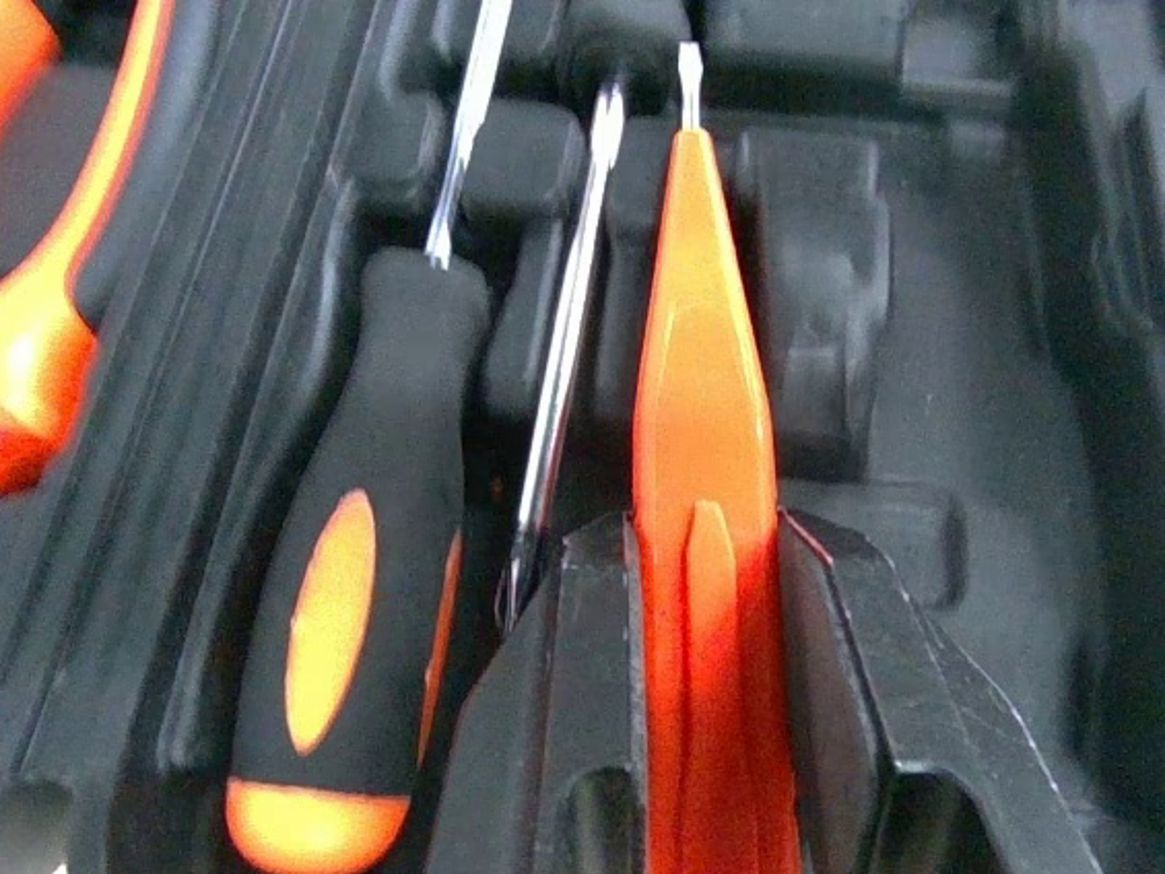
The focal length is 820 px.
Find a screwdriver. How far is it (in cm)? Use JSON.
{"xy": [722, 825], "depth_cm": 8.2}
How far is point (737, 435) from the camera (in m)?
0.092
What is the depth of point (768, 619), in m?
0.086
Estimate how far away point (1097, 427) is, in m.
0.115
